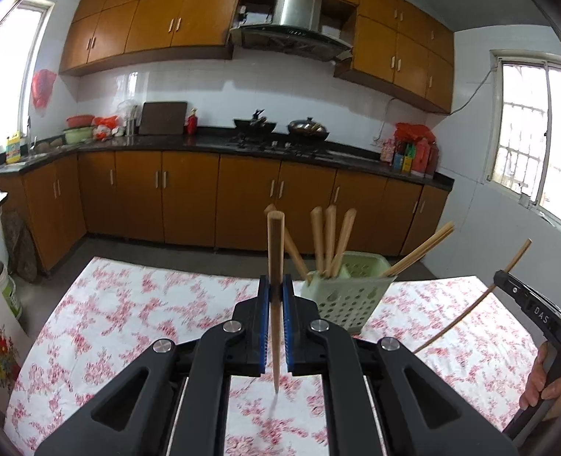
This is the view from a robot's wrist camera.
[INFO] pixel (409, 93) range from camera: 1.46 metres
[INFO] Euclidean distance pixel (155, 73) to pixel (116, 96): 0.44 metres
[INFO] pixel (236, 364) camera depth: 0.06 metres
[INFO] pixel (261, 125) camera depth: 1.39 metres
[INFO] pixel (155, 73) depth value: 1.41 metres
[INFO] measured distance pixel (236, 364) to pixel (261, 125): 1.51 metres
[INFO] depth at pixel (116, 96): 1.42 metres
